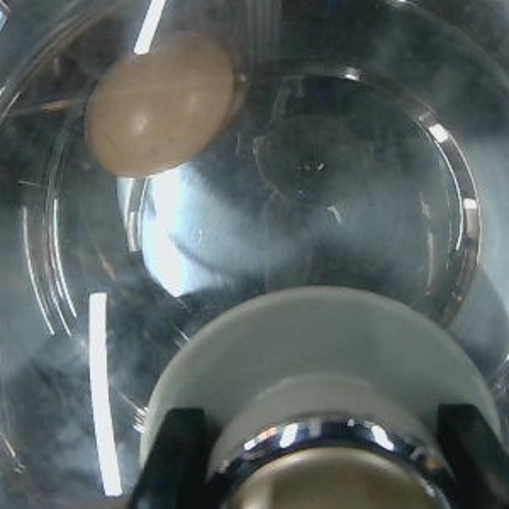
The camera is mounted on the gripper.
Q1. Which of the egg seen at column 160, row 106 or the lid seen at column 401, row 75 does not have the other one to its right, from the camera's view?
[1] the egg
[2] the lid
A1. 2

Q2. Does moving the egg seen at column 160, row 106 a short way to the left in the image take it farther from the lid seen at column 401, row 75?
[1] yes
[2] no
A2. 1

